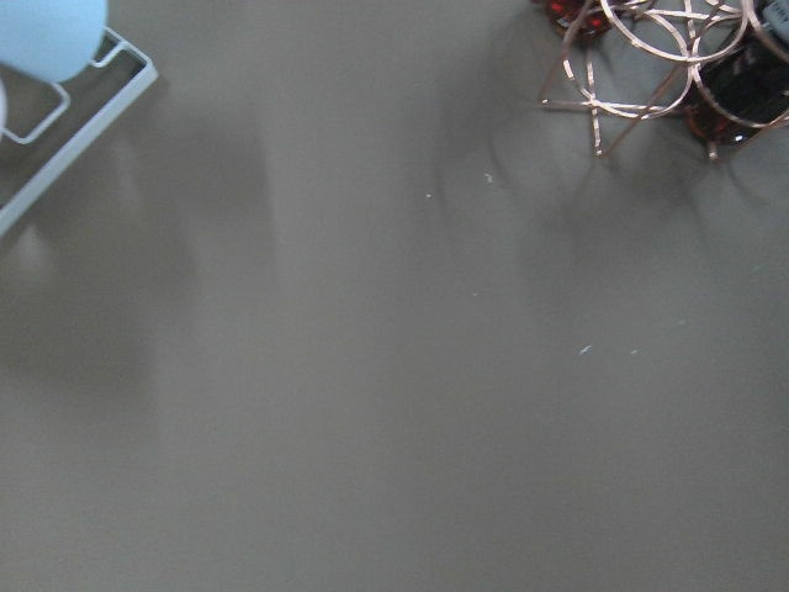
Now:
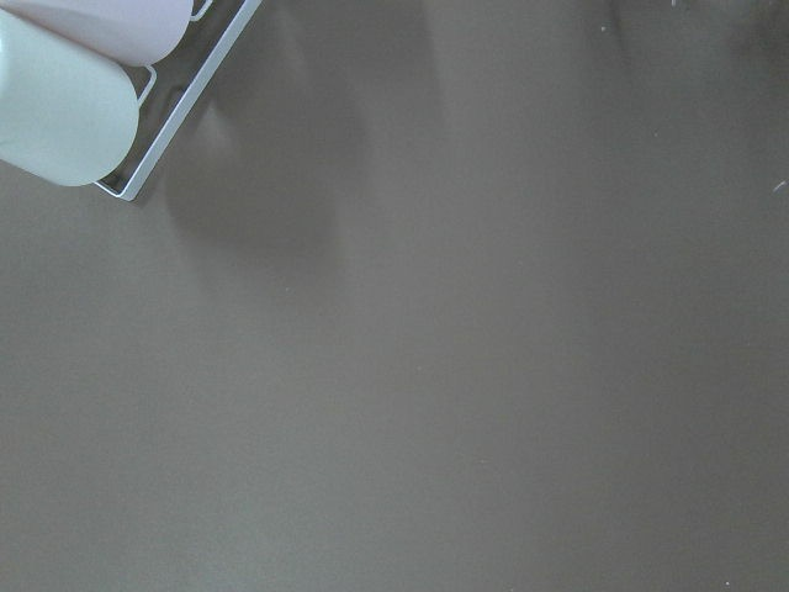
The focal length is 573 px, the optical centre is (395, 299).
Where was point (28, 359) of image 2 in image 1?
out of view
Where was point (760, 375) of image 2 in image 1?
[651, 469]
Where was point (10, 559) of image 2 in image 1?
out of view
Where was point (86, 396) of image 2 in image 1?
out of view
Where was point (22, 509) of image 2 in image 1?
out of view
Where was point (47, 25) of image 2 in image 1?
out of view
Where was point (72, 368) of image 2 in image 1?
out of view
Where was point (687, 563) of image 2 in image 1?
out of view
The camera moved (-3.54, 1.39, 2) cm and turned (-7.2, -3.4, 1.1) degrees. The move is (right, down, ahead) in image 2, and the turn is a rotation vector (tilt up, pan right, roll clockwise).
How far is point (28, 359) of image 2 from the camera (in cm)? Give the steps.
Match in image 1: out of view, so can't triangulate
Depth: about 40.7 cm
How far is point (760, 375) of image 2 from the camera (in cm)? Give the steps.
Match in image 1: (651, 469)
Lens distortion: small
With the camera's turn undone = (651, 469) rotated by (7.2, 3.4, -1.1) degrees = (687, 392)
Parallax in x = 687 - 760 = -73 px
Pixels from centre = 687 - 395 = 292 px
Depth = (focal length * move right - pixels from centre * move ahead) / parallax = (573 * (-3.54) - 292 * 2) / (-73) = (-2028.42 - 584) / (-73) = -2612.42 / (-73) = 35.8 cm
